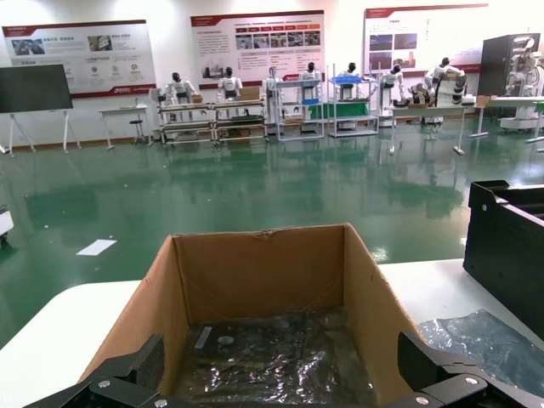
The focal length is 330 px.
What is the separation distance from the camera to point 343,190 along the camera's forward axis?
11.809 ft

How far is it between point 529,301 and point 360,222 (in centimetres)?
244.0

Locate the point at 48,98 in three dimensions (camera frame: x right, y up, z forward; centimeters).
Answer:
(-378.6, 178.1, 563.6)

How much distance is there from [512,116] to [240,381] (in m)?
6.60

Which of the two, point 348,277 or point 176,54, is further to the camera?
point 176,54

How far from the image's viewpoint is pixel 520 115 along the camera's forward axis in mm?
5104

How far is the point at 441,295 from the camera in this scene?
538mm

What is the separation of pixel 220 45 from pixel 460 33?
4.64 metres

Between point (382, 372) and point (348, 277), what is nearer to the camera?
point (382, 372)

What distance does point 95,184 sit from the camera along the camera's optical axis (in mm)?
4330

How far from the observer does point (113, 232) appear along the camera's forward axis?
2.98 m

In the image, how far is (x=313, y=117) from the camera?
6143 millimetres

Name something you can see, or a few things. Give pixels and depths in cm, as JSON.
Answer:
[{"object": "box", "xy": [374, 297], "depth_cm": 33.9}, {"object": "packaging", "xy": [476, 336], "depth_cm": 44.5}]

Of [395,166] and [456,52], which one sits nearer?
[395,166]

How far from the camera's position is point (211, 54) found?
634.9 centimetres

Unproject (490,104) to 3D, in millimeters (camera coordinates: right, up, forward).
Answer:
(3120, 1375, 4656)

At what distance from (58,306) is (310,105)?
590.4 cm

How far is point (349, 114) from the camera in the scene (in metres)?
6.01
